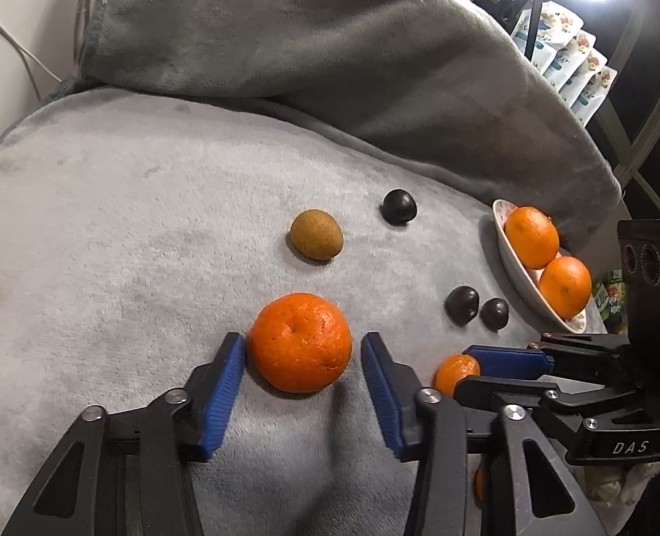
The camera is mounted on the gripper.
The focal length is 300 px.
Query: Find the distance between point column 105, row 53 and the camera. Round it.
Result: Roughly 14 centimeters from the viewpoint.
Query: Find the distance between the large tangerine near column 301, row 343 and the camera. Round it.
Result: Roughly 10 centimeters from the viewpoint.
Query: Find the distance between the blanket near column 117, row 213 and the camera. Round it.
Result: Roughly 12 centimeters from the viewpoint.
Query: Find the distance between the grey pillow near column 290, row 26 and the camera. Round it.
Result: Roughly 18 centimeters from the viewpoint.
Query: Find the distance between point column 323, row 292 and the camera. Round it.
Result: Roughly 15 centimeters from the viewpoint.
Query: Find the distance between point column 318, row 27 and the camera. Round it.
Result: Roughly 18 centimeters from the viewpoint.
